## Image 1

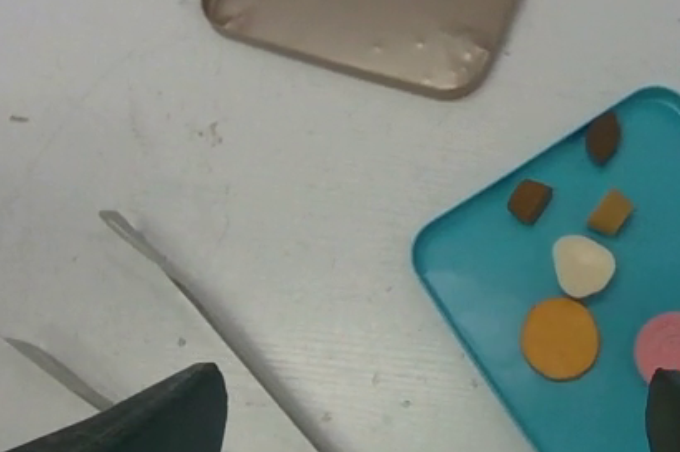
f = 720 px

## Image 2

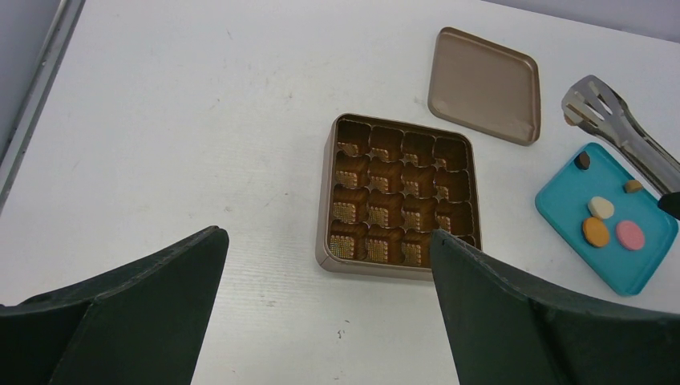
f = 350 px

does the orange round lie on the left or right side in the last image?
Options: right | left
right
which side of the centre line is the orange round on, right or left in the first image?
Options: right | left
right
